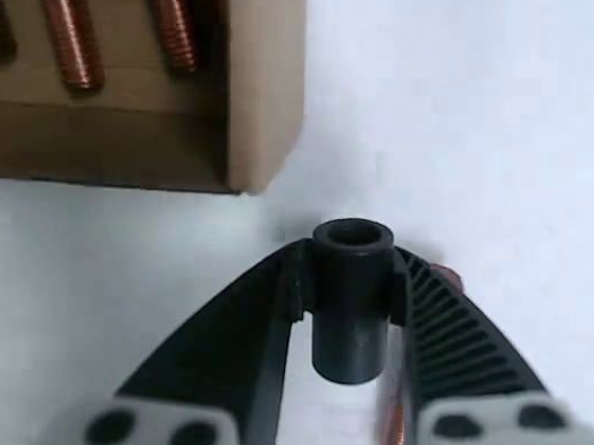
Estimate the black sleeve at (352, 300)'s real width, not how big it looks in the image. 2.1 centimetres
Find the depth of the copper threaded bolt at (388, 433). 16.7 centimetres
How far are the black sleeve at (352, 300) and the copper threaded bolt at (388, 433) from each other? 7.1 centimetres
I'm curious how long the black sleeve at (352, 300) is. 4.2 centimetres
